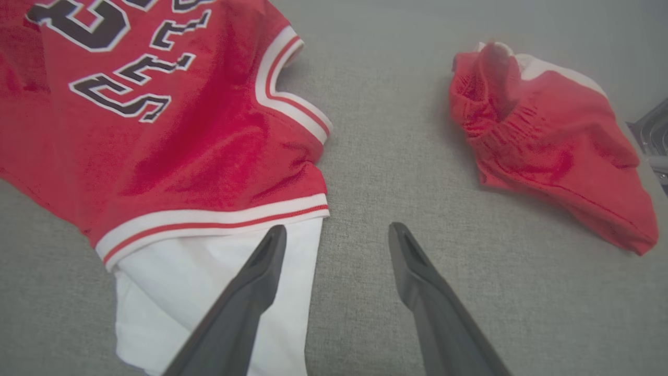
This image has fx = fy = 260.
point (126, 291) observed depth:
5in
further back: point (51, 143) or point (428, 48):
point (428, 48)
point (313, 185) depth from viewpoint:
7in
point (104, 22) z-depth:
6in
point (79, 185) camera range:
6in
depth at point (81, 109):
6in
